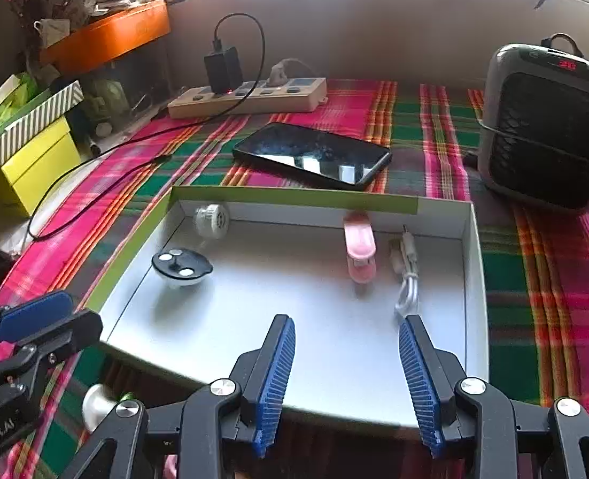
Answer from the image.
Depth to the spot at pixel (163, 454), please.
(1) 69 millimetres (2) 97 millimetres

1

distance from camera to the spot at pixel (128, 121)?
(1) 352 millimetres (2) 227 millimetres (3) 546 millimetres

3

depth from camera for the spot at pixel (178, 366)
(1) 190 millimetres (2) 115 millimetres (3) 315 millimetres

1

